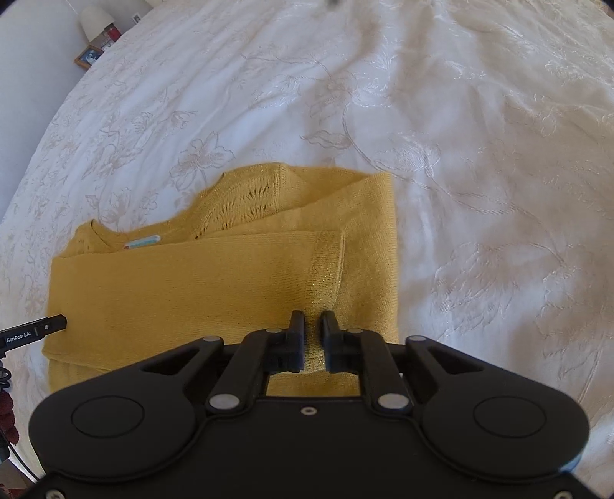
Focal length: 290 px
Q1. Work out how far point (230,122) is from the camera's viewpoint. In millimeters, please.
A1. Approx. 255 millimeters.

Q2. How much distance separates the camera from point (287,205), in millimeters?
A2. Approx. 203 millimeters.

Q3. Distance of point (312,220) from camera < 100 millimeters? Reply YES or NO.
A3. NO.

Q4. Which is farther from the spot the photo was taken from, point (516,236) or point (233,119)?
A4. Point (233,119).

